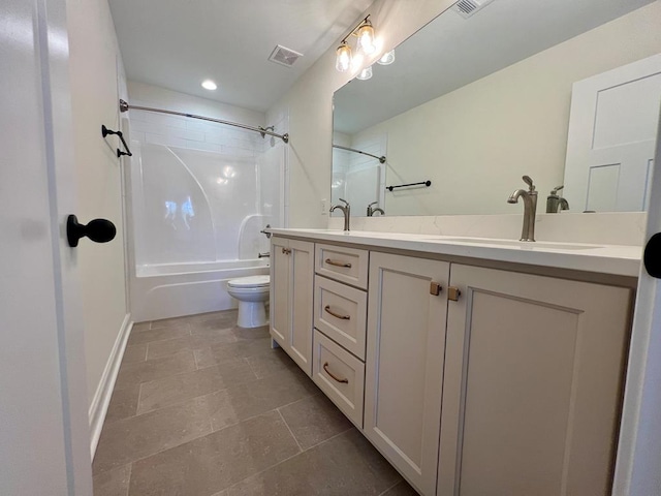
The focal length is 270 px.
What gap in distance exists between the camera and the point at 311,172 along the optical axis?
7.51 ft

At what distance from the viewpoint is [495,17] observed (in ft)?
3.67

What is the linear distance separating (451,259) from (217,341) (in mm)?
1905

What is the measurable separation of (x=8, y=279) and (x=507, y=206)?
4.52 ft

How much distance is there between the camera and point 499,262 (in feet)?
2.06

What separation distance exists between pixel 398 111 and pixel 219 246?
252cm

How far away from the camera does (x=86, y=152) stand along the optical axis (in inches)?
44.1

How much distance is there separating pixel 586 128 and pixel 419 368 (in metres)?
0.98

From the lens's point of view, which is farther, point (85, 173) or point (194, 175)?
point (194, 175)

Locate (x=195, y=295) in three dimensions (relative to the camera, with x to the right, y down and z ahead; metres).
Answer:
(-1.31, 0.46, 2.60)

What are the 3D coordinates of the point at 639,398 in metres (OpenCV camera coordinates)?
(0.37, 0.18, 0.32)

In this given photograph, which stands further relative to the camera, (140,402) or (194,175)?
(194,175)

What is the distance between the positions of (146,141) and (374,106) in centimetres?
245

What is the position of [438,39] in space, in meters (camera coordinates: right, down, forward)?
(0.54, -1.04, 1.34)

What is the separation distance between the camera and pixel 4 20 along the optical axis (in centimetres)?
31

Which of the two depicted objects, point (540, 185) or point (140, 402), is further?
point (140, 402)

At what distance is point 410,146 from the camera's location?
1521 millimetres

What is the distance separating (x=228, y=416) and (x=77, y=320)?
3.25 feet

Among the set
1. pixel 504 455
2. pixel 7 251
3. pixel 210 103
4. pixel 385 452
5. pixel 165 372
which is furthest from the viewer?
pixel 210 103

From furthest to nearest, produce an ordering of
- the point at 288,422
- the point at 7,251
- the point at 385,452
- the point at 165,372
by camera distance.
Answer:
1. the point at 165,372
2. the point at 288,422
3. the point at 385,452
4. the point at 7,251

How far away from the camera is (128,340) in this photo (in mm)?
2012

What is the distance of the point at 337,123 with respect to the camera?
198 cm

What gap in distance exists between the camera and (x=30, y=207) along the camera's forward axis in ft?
1.19
